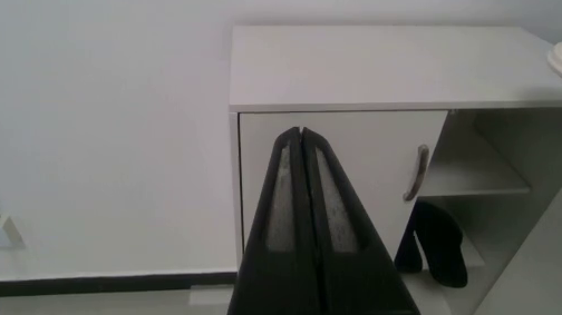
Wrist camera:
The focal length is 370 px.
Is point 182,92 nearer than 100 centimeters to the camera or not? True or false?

True

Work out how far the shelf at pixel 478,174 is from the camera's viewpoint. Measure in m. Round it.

About 0.58 meters

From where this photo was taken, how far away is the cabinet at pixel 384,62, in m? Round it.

About 0.44 meters

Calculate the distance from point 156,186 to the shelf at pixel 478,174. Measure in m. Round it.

About 0.58 meters

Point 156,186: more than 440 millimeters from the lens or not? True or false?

True

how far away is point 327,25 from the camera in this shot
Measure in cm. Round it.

About 57 centimeters

